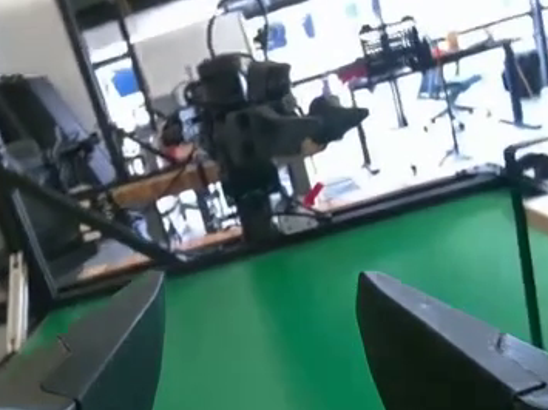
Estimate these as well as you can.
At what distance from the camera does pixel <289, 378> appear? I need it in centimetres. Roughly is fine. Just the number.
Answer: 44
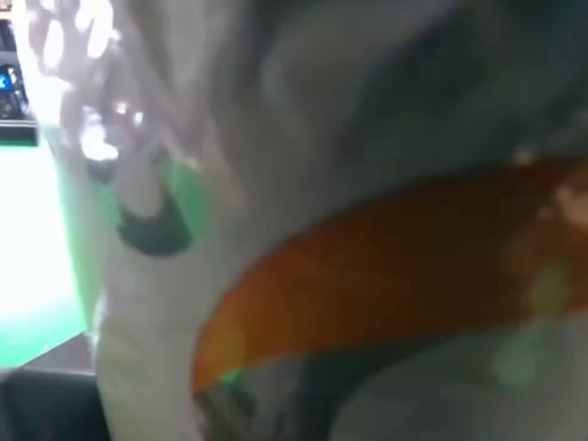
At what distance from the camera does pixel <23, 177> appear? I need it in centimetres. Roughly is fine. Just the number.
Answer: 36
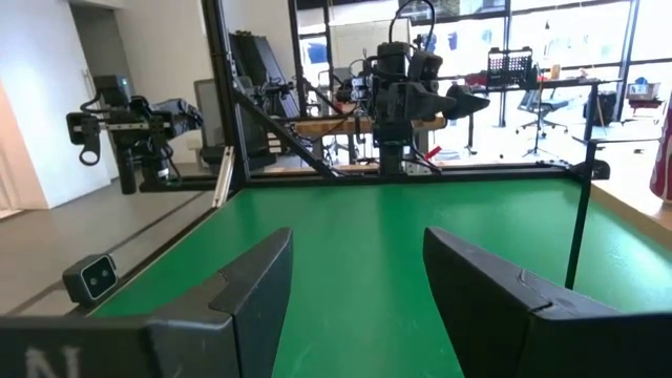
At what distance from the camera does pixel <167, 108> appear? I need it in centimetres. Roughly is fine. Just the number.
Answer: 88
